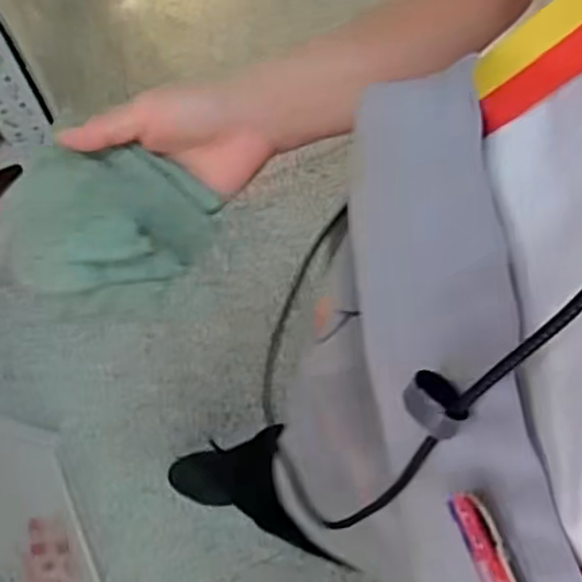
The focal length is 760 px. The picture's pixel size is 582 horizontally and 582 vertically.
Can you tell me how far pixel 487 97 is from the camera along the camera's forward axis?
0.938ft

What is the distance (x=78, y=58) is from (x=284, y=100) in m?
1.061

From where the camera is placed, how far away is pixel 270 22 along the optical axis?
1448 millimetres

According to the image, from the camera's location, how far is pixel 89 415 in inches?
49.87

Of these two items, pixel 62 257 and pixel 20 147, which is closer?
pixel 62 257

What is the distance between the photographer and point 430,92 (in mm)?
317

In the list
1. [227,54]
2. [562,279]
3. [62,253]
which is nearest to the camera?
[562,279]

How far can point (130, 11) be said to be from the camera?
1412 millimetres

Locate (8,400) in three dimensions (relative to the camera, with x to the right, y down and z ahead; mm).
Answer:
(-474, 184, 1251)

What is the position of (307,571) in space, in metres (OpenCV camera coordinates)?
(0.028, 0.468, 1.251)

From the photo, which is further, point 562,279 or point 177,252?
point 177,252

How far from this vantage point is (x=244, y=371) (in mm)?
1316

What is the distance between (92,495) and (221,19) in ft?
2.951

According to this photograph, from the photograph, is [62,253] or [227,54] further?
[227,54]

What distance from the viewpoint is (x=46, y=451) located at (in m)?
1.235

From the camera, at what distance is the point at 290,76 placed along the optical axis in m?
0.443

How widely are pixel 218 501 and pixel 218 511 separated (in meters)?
0.022

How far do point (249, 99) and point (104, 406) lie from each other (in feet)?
3.075

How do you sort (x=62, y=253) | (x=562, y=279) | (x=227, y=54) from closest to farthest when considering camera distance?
(x=562, y=279)
(x=62, y=253)
(x=227, y=54)

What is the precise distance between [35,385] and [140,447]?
20.7 centimetres

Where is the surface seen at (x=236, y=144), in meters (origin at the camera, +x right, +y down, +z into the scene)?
(-0.033, -0.087, 0.451)

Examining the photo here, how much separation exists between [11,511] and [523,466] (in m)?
1.113

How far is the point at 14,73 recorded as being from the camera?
1043mm
